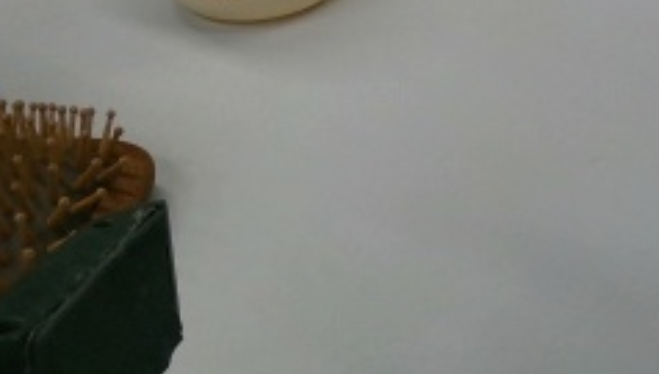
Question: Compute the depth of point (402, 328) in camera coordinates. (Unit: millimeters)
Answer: 174 mm.

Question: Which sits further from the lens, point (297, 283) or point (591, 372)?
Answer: Point (297, 283), by depth.

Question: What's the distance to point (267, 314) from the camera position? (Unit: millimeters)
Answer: It's roughly 184 mm from the lens.

